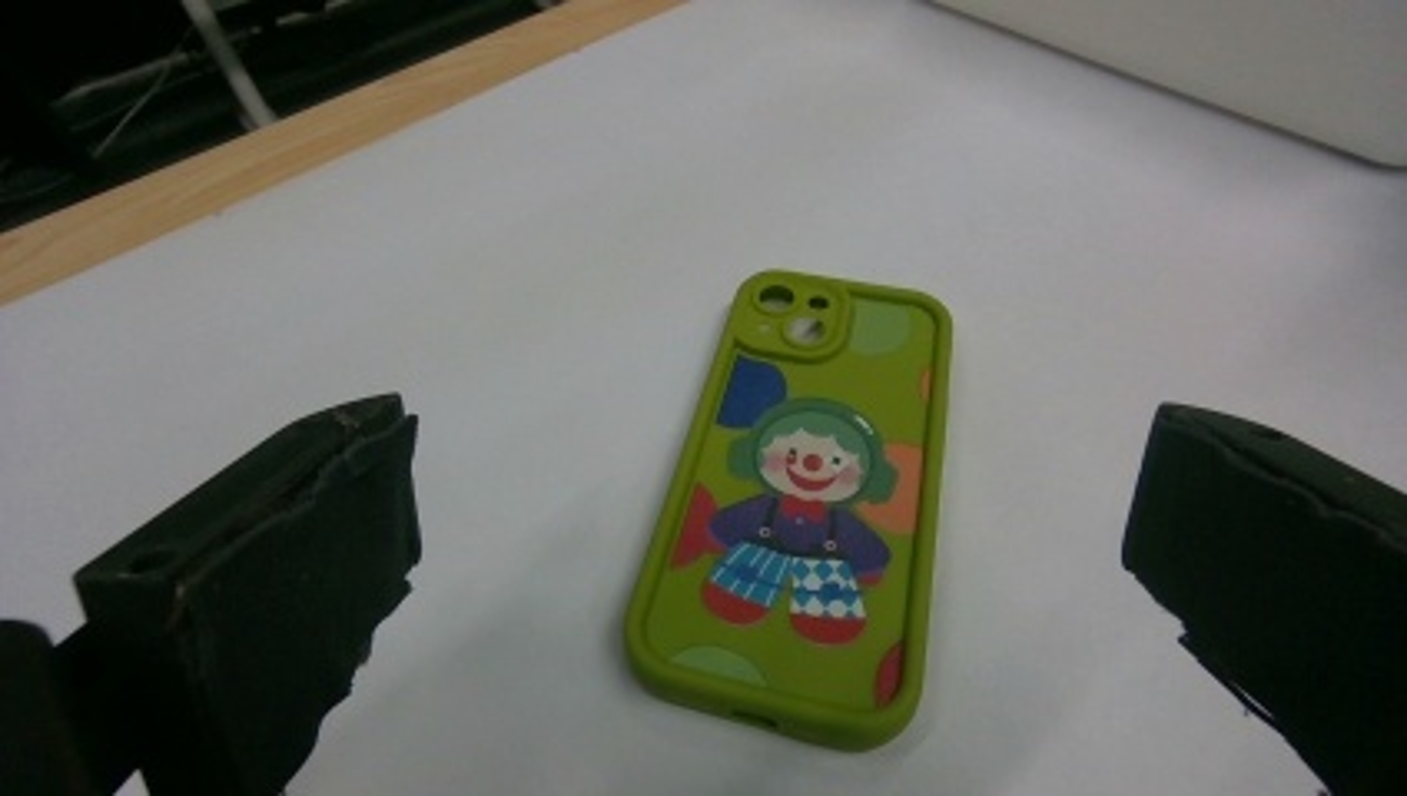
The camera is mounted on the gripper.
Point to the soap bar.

Soap bar not found

